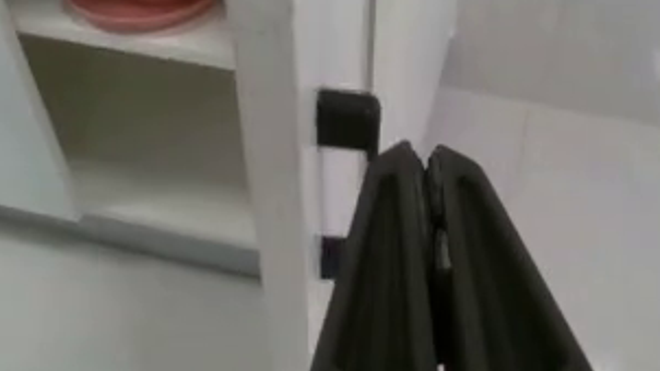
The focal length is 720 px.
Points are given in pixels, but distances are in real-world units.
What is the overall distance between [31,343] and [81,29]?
44.2cm

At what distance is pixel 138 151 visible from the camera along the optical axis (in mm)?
1002

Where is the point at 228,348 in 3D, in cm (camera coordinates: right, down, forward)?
(-12.9, 21.2, 93.0)

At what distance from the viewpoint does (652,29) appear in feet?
3.68

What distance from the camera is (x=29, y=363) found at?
94.2 centimetres

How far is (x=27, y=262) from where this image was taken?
3.402 feet

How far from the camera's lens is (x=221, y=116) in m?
1.03

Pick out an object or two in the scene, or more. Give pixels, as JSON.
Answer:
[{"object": "open door", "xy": [302, 16]}, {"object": "black handle", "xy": [346, 121]}]

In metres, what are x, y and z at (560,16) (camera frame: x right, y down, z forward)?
(0.381, -0.277, 1.153)

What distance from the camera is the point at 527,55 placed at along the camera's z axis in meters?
1.22

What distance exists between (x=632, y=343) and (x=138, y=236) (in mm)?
692

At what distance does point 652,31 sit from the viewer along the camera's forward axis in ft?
3.69

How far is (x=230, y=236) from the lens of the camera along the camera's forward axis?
902mm

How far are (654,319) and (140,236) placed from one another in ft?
2.36

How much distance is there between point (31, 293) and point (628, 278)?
2.715 ft
